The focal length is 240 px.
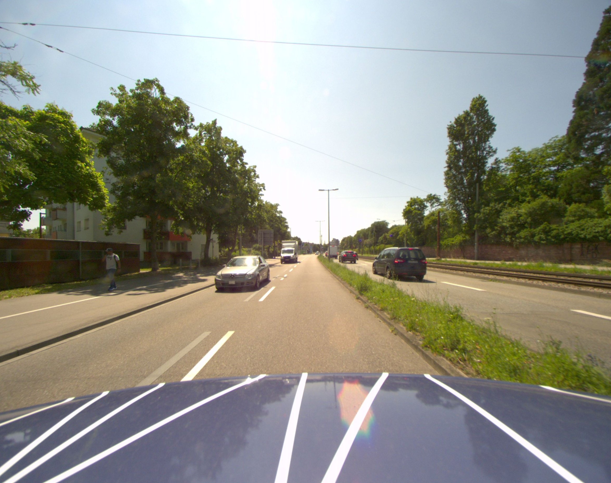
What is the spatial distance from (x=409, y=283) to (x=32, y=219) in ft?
90.8

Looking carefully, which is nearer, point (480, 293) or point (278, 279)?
point (480, 293)

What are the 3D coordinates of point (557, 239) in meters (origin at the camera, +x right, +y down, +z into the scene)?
(22.47, -0.12, 21.31)

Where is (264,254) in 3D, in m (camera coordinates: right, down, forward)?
(-8.60, 2.94, 50.08)

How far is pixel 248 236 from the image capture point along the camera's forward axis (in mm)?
56134

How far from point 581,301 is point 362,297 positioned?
7.99m

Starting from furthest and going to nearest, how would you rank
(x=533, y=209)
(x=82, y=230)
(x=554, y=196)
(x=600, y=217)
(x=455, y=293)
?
1. (x=82, y=230)
2. (x=554, y=196)
3. (x=533, y=209)
4. (x=600, y=217)
5. (x=455, y=293)

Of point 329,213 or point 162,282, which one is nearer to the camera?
point 162,282

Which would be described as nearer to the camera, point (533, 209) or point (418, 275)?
point (418, 275)

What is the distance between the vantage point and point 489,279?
1389 cm

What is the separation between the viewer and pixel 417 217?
49.0 meters

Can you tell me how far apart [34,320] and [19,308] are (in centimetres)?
205

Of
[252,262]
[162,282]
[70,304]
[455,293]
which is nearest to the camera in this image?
[70,304]

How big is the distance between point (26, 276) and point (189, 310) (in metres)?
9.96

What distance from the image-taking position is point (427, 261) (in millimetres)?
11815

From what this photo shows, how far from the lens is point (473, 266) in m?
24.6

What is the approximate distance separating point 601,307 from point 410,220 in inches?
1863

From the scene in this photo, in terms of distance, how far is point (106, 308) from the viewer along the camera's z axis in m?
7.01

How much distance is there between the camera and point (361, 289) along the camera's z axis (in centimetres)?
753

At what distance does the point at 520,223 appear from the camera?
84.9 ft

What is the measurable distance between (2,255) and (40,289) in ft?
7.12

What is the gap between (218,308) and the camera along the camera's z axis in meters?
7.19

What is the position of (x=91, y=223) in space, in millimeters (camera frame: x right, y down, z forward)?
(-23021, -1858, 25644)
